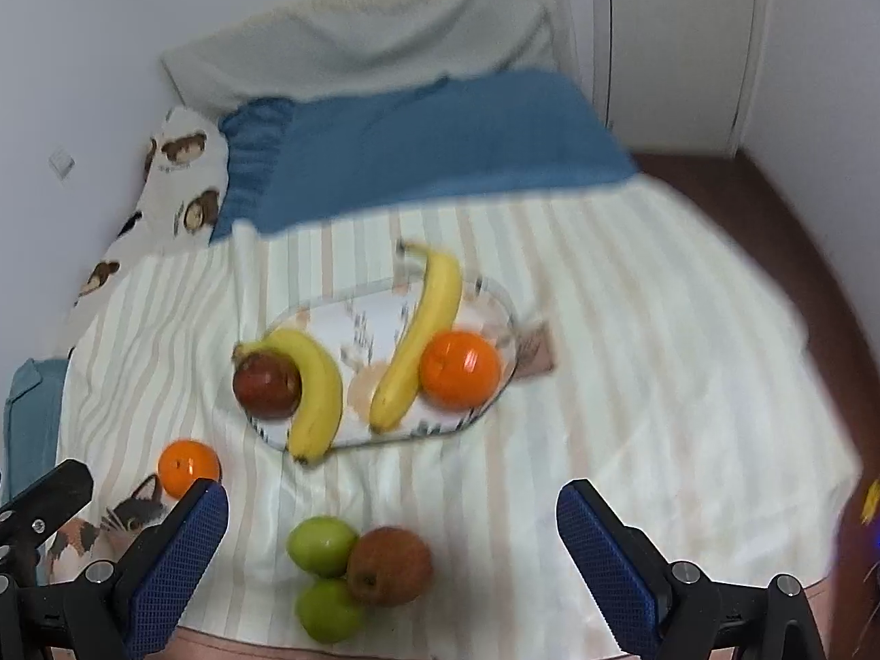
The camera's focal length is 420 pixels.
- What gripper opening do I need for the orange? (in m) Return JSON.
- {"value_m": 0.066}
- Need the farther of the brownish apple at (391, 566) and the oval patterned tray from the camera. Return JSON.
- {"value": "oval patterned tray"}
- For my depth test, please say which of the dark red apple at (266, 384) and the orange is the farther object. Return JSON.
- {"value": "dark red apple"}
